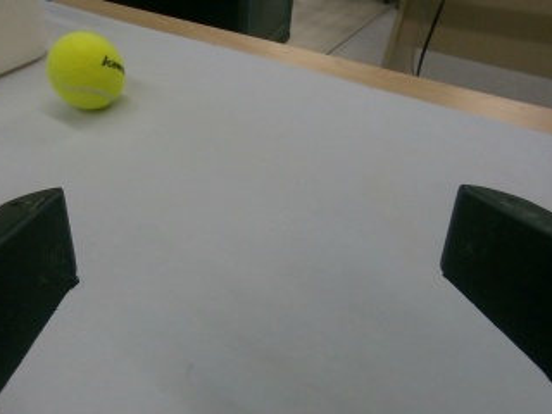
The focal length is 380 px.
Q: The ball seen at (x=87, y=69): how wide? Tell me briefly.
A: A gripper closing on the ball seen at (x=87, y=69) needs an opening of about 2.5 inches.
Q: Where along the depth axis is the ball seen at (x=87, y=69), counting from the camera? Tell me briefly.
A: Along the camera's viewing axis, the ball seen at (x=87, y=69) is 12.4 inches out.
